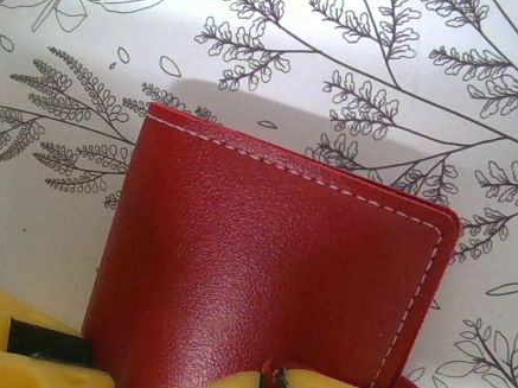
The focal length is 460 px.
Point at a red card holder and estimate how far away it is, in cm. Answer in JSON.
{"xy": [254, 254], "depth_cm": 9.8}
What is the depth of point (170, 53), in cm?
11.8
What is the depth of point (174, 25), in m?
0.117
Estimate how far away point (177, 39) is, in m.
0.117
